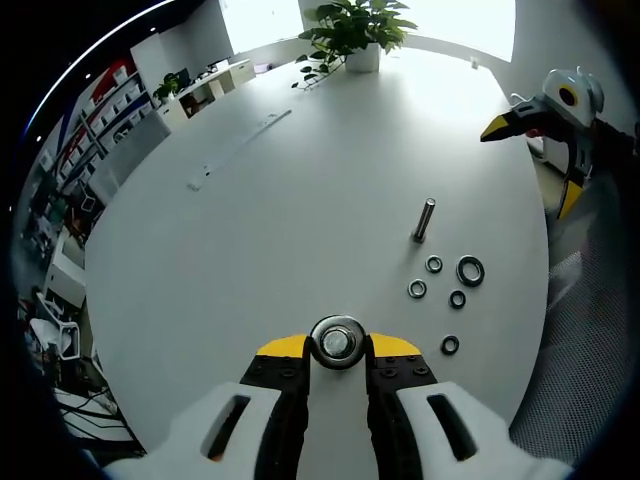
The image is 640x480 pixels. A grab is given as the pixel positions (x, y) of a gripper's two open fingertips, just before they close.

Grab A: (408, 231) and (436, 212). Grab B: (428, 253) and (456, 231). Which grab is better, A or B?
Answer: A

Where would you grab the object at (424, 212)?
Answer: [[398, 214], [447, 229]]

